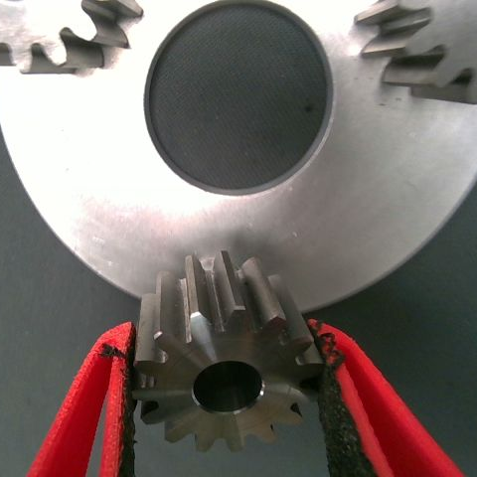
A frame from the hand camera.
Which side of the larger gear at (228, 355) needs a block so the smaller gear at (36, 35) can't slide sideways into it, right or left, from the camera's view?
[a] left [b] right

a

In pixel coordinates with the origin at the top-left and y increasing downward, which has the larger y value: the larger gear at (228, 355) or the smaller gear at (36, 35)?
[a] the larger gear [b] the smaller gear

a

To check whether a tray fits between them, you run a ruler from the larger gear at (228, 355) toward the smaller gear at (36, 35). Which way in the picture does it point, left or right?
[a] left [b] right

a

